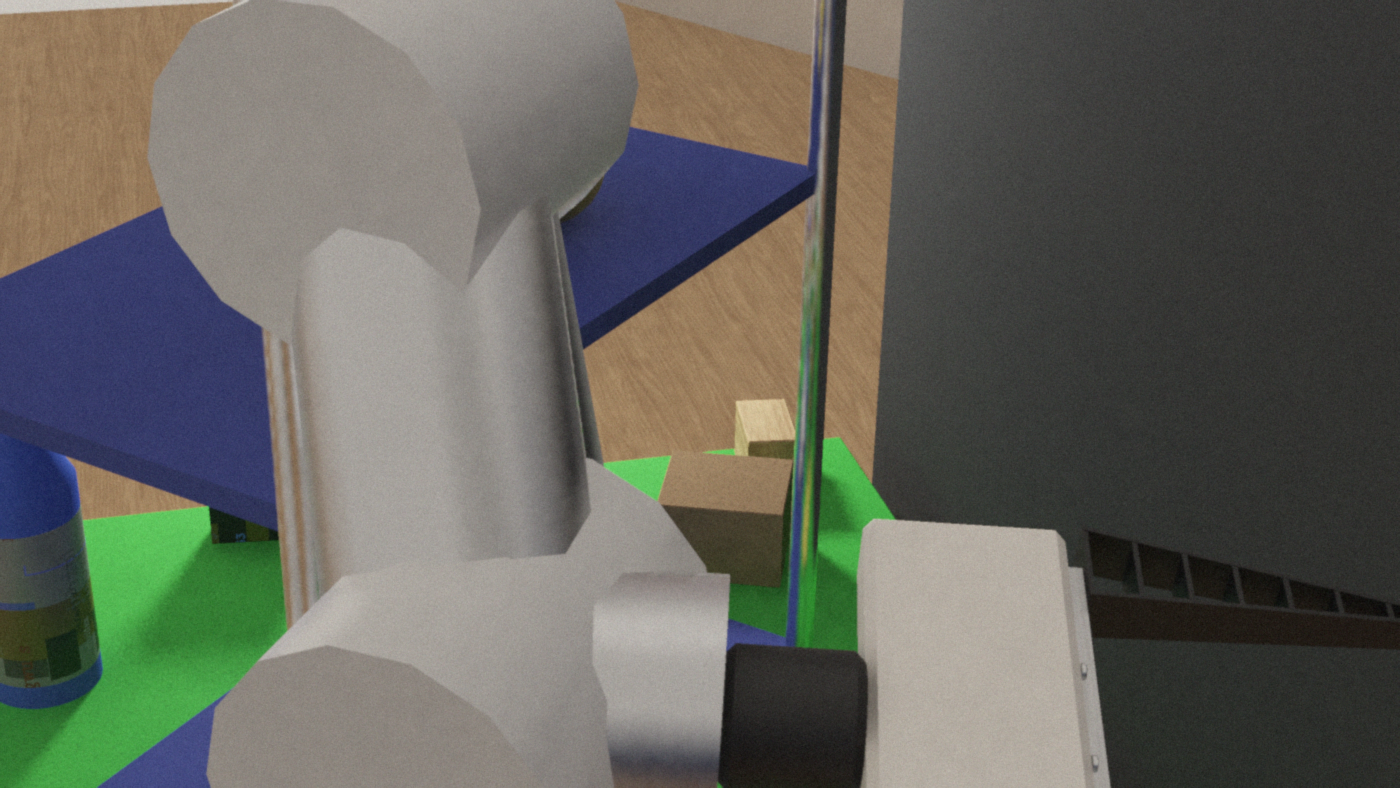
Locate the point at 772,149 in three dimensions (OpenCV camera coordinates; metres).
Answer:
(0.161, -0.543, 4.571)

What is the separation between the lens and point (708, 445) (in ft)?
10.96

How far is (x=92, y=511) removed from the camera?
122.67 inches

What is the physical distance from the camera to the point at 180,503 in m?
3.14

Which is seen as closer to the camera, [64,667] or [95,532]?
[64,667]

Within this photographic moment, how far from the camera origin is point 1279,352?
957 mm

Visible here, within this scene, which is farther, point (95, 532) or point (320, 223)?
point (95, 532)

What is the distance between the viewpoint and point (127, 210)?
4.18 metres

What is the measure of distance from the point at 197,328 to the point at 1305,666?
0.53 m

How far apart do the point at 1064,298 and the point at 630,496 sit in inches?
24.78

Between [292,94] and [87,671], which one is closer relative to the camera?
[292,94]

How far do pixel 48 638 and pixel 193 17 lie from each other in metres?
4.43

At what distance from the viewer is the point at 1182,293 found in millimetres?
1044

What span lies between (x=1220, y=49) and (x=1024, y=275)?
27.8 cm

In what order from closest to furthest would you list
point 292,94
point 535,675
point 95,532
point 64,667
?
point 535,675 < point 292,94 < point 64,667 < point 95,532

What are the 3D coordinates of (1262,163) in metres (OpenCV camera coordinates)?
(0.261, -0.107, 0.955)

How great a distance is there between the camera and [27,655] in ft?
3.90

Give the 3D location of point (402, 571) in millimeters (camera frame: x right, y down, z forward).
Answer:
(-80, 48, 555)

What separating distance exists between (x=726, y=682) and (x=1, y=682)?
2.478ft

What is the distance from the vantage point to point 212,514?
4.464 feet

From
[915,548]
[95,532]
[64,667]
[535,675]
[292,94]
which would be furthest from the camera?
[95,532]

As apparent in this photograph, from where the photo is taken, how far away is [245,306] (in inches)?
23.88

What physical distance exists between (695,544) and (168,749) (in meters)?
0.36
